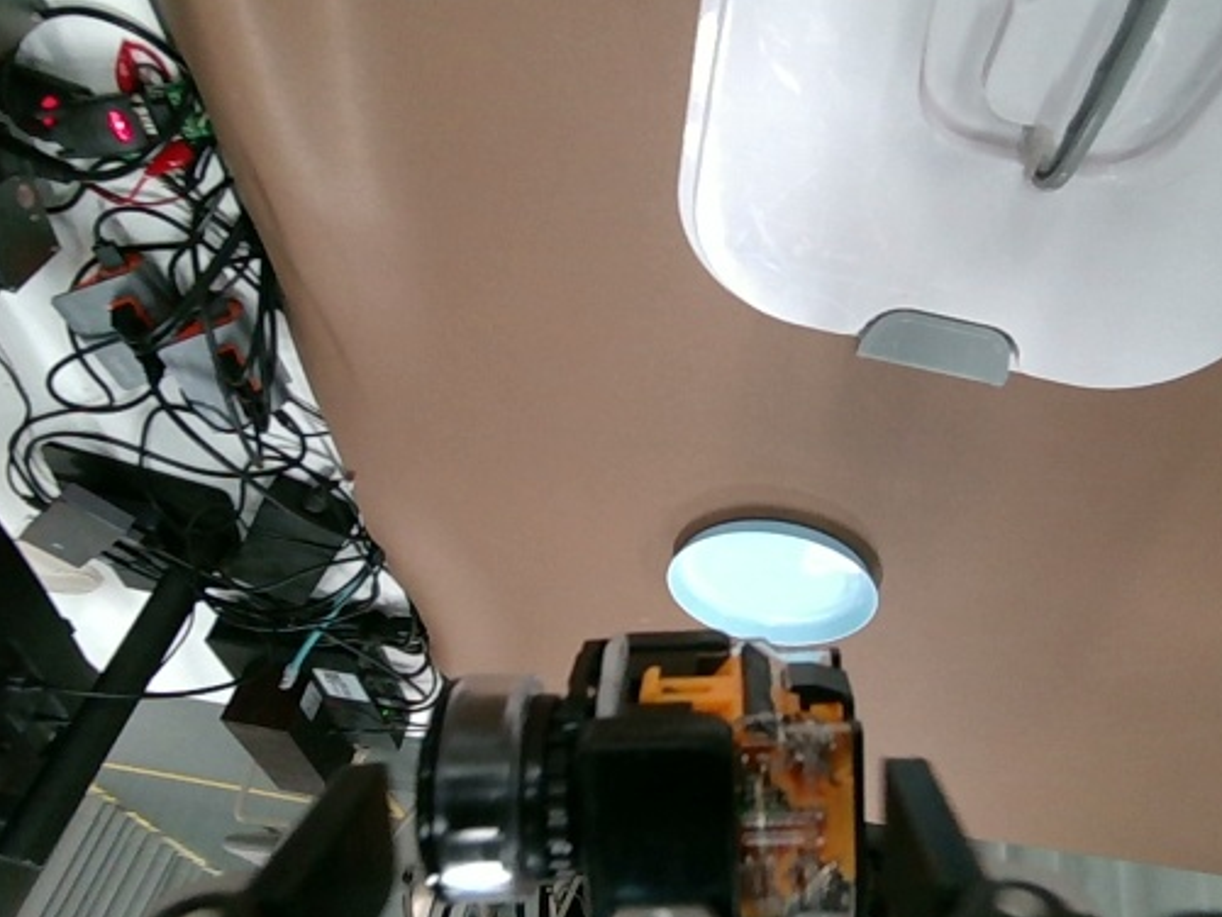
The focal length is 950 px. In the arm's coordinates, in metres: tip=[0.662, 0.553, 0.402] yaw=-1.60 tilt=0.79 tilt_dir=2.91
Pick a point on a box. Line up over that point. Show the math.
Box: pixel (1084, 152)
Spot straight below the gripper: (636, 788)
Error right in the picture ≈ 0.091 m
Error up in the picture ≈ 0.002 m
Picture right, in the arm's axes = (cos(yaw), sin(yaw)) = (cos(-1.60), sin(-1.60)) = (-0.029, -1.000)
Picture up, in the arm's axes = (-sin(yaw), cos(yaw)) = (1.000, -0.029)
Move = error right × picture right + error up × picture up = 0.091 × (-0.029, -1.000) + 0.002 × (1.000, -0.029) = (-0.001, -0.091) m
Goal = tip + move = (0.662, 0.553) + (-0.001, -0.091) = (0.661, 0.462) m
Length of the move = √((-0.001)² + (-0.091)²) = 0.091 m
Lined up to begin with (within 0.02 m)? 0.091 ≥ 0.02, so no
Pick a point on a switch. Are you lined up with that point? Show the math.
Switch: pixel (757, 796)
Spot straight below the gripper: (636, 788)
Error right in the picture ≈ 0.021 m
Error up in the picture ≈ 0.005 m
Picture right, in the arm's axes = (cos(yaw), sin(yaw)) = (cos(-1.60), sin(-1.60)) = (-0.029, -1.000)
Picture up, in the arm's axes = (-sin(yaw), cos(yaw)) = (1.000, -0.029)
Move = error right × picture right + error up × picture up = 0.021 × (-0.029, -1.000) + 0.005 × (1.000, -0.029) = (0.004, -0.021) m
Goal = tip + move = (0.662, 0.553) + (0.004, -0.021) = (0.666, 0.532) m
Length of the move = √(0.004² + (-0.021)²) = 0.021 m
Lined up (within 0.02 m)? 0.021 ≥ 0.02, so no
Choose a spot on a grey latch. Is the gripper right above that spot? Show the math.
Grey latch: pixel (935, 345)
Spot straight below the gripper: (636, 788)
Error right in the picture ≈ 0.067 m
Error up in the picture ≈ -0.114 m (as if seen from straight overhead; perspective puts the point's pixel above the landing spot)
Picture right, in the arm's axes = (cos(yaw), sin(yaw)) = (cos(-1.60), sin(-1.60)) = (-0.029, -1.000)
Picture up, in the arm's axes = (-sin(yaw), cos(yaw)) = (1.000, -0.029)
Move = error right × picture right + error up × picture up = 0.067 × (-0.029, -1.000) + (-0.114) × (1.000, -0.029) = (-0.116, -0.064) m
Goal = tip + move = (0.662, 0.553) + (-0.116, -0.064) = (0.546, 0.489) m
Length of the move = √((-0.116)² + (-0.064)²) = 0.132 m
Lined up (within 0.02 m)? 0.132 ≥ 0.02, so no
